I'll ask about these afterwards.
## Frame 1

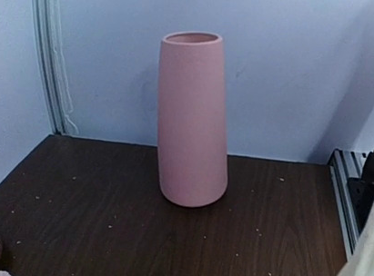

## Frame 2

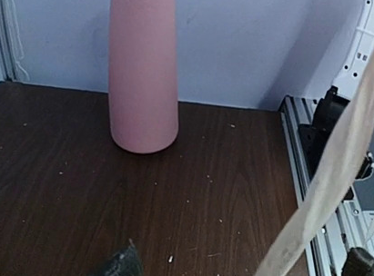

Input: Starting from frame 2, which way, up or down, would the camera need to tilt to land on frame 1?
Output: up
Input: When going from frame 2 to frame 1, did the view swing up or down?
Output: up
